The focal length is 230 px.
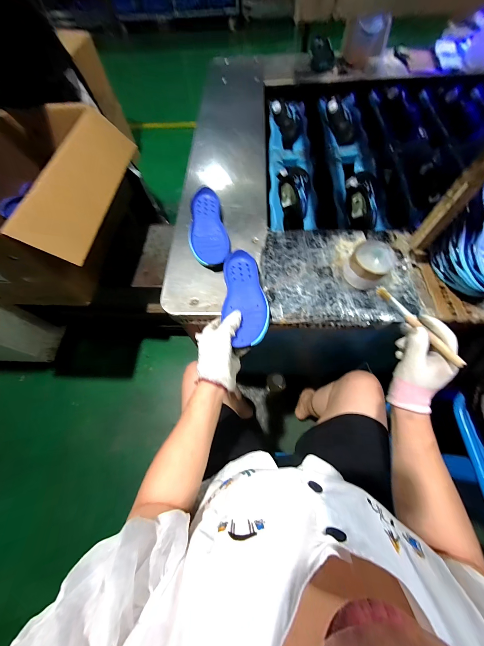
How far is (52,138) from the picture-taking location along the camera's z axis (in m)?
0.828

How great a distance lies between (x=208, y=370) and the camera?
364mm

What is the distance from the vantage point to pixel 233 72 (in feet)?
2.620

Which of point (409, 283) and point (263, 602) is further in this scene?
point (409, 283)

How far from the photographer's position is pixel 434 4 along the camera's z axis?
0.750 metres

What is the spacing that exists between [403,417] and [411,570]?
0.167 m

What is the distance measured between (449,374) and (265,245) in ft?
1.292

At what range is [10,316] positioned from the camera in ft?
2.788

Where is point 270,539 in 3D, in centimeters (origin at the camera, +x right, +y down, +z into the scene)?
(2.6, 19.4, 21.0)

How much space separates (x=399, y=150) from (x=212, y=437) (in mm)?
869

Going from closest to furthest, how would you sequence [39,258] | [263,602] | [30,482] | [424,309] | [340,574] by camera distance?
[263,602], [340,574], [424,309], [39,258], [30,482]

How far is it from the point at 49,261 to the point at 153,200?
0.748 meters

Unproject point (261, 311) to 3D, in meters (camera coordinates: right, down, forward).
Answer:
(0.038, -0.022, 0.435)

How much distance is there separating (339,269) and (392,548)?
0.422 m

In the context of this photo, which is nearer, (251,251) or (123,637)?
(123,637)

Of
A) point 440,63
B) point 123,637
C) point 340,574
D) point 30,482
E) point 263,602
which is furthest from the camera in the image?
point 30,482

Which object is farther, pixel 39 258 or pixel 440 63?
pixel 440 63

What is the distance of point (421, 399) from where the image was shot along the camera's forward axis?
12.36 inches

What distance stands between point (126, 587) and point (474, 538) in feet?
1.244

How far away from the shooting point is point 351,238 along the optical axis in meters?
0.517

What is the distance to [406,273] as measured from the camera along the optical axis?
1.520ft

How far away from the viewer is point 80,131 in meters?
0.691

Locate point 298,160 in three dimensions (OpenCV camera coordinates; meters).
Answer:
(0.172, -0.489, 0.695)
